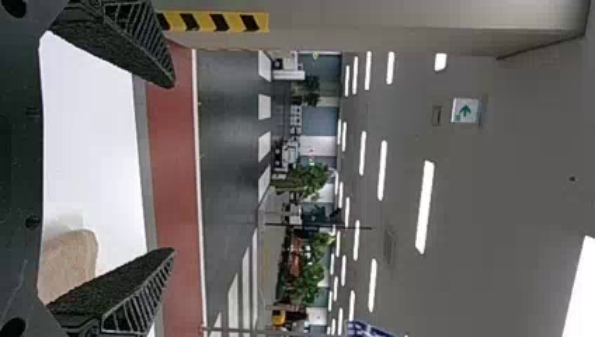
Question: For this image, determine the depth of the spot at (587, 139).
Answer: Approximately 175.6 centimeters.

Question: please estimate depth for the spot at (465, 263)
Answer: That's 306.2 centimeters.

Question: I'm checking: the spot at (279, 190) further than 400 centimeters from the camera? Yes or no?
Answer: yes

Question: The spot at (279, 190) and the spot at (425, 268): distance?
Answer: 546.8 centimeters

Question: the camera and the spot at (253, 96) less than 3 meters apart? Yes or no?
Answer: no

